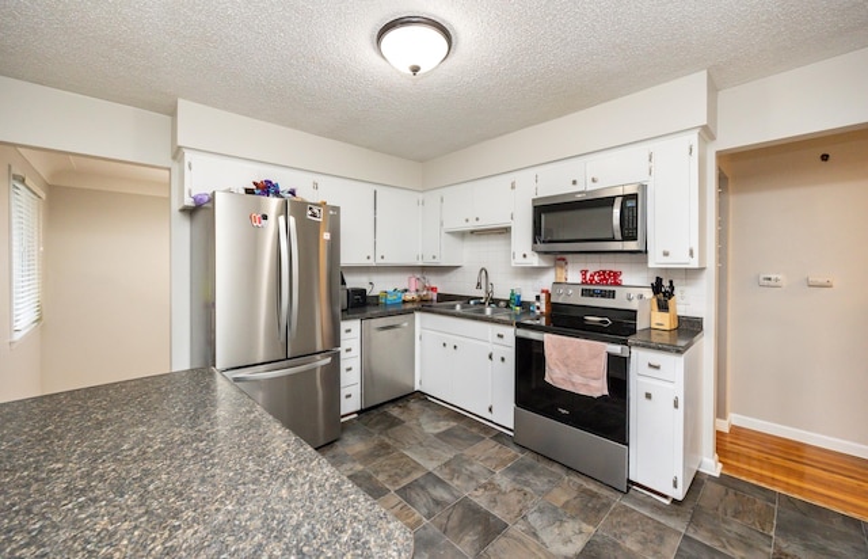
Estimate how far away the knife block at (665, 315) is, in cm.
245.7
